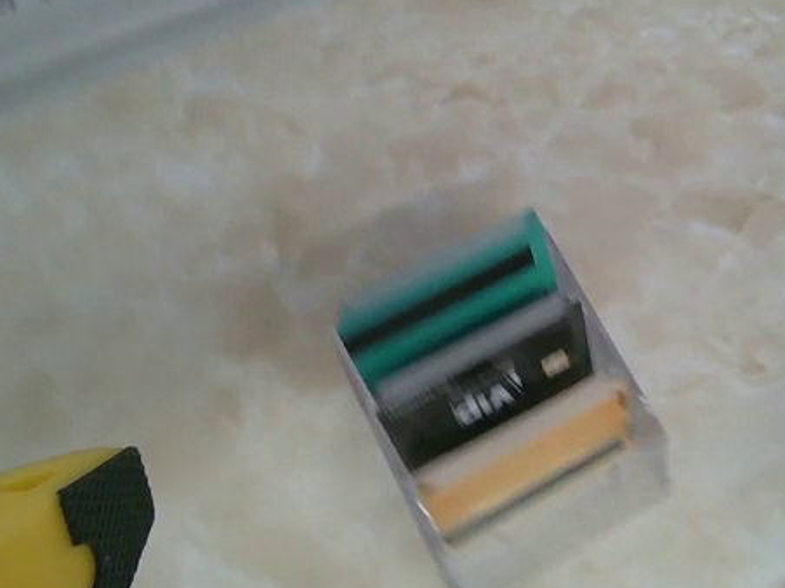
To get my fingers lined up with the thin credit card seen at 527,372, which way and how far do I move sideways? Report lengths in inches.
0.8 inches right
How far must the jaws travel forward to reach the level of the thin credit card seen at 527,372? Report lengths in inches.
6.4 inches
